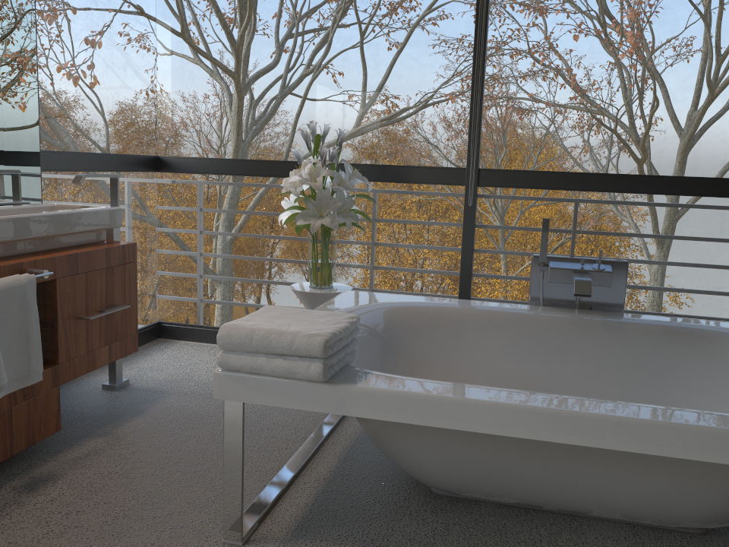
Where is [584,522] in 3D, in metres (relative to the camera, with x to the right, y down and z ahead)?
(0.68, 0.77, 2.09)

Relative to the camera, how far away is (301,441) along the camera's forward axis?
8.64 feet

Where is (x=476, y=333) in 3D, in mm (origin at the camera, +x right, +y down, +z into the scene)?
(463, 249, 2779)

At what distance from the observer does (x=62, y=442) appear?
8.33ft

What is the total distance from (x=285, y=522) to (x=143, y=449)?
754mm

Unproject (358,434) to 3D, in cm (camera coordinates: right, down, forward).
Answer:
(-3, 65, 272)

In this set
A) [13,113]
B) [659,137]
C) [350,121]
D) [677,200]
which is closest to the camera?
[13,113]

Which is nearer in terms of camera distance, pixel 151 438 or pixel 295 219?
pixel 151 438

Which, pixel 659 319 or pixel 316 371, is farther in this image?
pixel 659 319

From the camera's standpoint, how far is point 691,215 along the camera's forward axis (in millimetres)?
4735

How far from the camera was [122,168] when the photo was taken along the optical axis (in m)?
3.58

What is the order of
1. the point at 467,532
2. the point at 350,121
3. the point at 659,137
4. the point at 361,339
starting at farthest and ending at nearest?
1. the point at 350,121
2. the point at 659,137
3. the point at 361,339
4. the point at 467,532

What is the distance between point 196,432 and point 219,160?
1705 millimetres

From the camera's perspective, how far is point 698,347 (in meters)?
2.57

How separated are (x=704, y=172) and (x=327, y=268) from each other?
3.08 m

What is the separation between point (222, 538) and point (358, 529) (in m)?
0.39

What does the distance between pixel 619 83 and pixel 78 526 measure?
175 inches

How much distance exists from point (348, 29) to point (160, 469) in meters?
4.25

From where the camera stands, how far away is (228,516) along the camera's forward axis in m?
1.89

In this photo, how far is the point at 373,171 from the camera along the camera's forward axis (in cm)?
360

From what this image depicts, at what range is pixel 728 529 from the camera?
6.83 feet

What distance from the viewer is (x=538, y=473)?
1.95m
